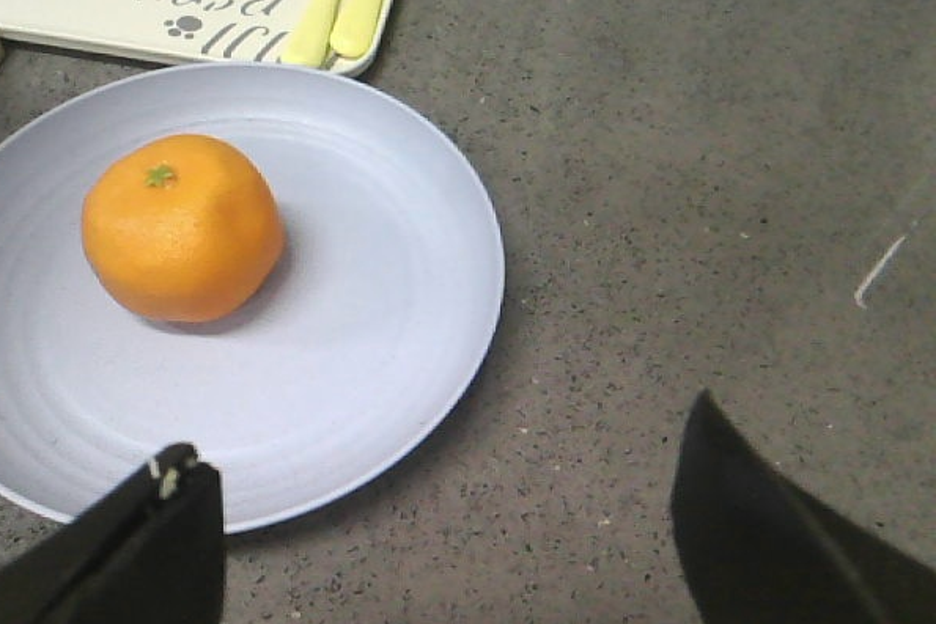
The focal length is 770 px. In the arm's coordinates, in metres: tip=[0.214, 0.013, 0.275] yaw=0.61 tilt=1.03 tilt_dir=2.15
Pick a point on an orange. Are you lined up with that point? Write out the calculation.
Orange: pixel (183, 228)
Spot straight below the gripper: below the image
Error right in the image ~ -0.088 m
Error up in the image ~ 0.142 m
Image right, in the arm's axes = (cos(yaw), sin(yaw)) = (cos(0.61), sin(0.61)) = (0.820, 0.573)
Image up, in the arm's axes = (-sin(yaw), cos(yaw)) = (-0.573, 0.820)
Move = error right * image right + error up * image up = -0.088 * (0.820, 0.573) + 0.142 * (-0.573, 0.820) = (-0.154, 0.066) m
Target = tip + move = (0.214, 0.013) + (-0.154, 0.066) = (0.060, 0.079) m
Length of the move = sqrt((-0.154)**2 + 0.066**2) = 0.168 m
Lined up (within 0.02 m)? 0.168 >= 0.02, so no
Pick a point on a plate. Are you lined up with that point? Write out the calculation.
Plate: pixel (356, 316)
Spot straight below the gripper: below the image
Error right in the image ~ -0.030 m
Error up in the image ~ 0.143 m
Image right, in the arm's axes = (cos(yaw), sin(yaw)) = (cos(0.61), sin(0.61)) = (0.820, 0.573)
Image up, in the arm's axes = (-sin(yaw), cos(yaw)) = (-0.573, 0.820)
Move = error right * image right + error up * image up = -0.030 * (0.820, 0.573) + 0.143 * (-0.573, 0.820) = (-0.107, 0.100) m
Target = tip + move = (0.214, 0.013) + (-0.107, 0.100) = (0.107, 0.113) m
Length of the move = sqrt((-0.107)**2 + 0.100**2) = 0.146 m
Lined up (within 0.02 m)? 0.146 >= 0.02, so no
